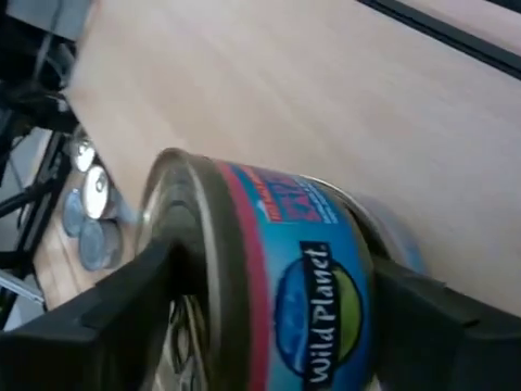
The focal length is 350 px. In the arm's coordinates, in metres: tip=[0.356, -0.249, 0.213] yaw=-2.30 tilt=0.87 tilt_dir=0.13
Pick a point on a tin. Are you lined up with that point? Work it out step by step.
Tin: pixel (263, 226)
Going straight down, the gripper lands at: (260, 258)
Gap right in the image ~ 0.019 m
Gap up in the image ~ 0.007 m
Image right, in the arm's axes = (cos(yaw), sin(yaw)) = (cos(-2.30), sin(-2.30)) = (-0.666, -0.746)
Image up, in the arm's axes = (-sin(yaw), cos(yaw)) = (0.746, -0.666)
Move = gap right * image right + gap up * image up = 0.019 * (-0.666, -0.746) + 0.007 * (0.746, -0.666) = (-0.007, -0.019) m
Goal = tip + move = (0.356, -0.249) + (-0.007, -0.019) = (0.349, -0.268) m
Length of the move = sqrt((-0.007)**2 + (-0.019)**2) = 0.02025 m
Lined up (within 0.02 m)? 0.02025 >= 0.02, so no
